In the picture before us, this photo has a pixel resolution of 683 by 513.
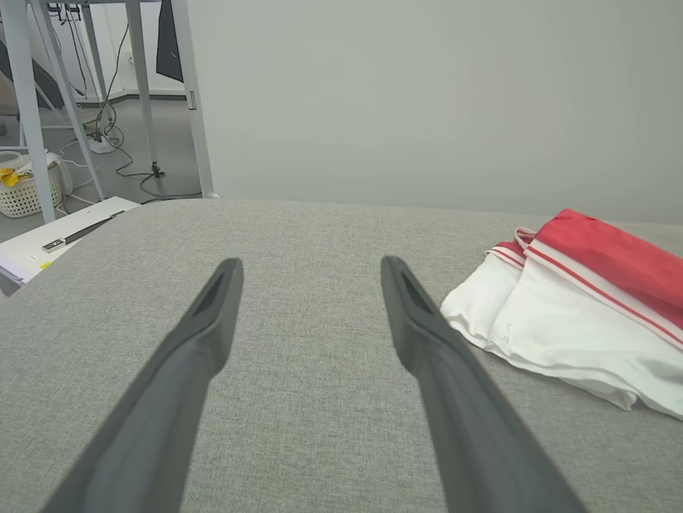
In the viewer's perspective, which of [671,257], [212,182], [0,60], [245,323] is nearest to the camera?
[245,323]

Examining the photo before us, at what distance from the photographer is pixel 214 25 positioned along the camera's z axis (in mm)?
517

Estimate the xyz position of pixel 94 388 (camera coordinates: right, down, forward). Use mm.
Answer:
(-152, 83, 198)

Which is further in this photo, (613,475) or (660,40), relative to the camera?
(660,40)

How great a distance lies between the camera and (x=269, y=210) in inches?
16.15

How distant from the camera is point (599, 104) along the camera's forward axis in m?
0.546

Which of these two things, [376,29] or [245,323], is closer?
[245,323]

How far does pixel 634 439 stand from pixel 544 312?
0.281 ft

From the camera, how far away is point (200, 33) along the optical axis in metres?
0.525

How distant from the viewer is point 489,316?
0.842 feet

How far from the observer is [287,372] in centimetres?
21.8

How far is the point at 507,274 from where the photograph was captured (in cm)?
30.5

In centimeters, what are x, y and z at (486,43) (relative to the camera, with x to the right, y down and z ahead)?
(21.0, -30.8, 51.2)

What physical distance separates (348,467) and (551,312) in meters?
0.178

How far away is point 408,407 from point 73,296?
0.276 m

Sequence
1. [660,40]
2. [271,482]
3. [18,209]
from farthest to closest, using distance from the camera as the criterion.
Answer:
[18,209] > [660,40] > [271,482]

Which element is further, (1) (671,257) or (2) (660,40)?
(2) (660,40)

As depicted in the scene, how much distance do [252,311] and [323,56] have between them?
0.454 m

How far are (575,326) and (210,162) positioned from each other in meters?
0.621

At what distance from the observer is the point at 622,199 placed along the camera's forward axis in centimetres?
62.6

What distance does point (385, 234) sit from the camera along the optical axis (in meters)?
0.366

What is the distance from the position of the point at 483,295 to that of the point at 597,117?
1.533 ft

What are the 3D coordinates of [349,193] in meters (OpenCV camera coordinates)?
(0.015, -0.120, 0.662)
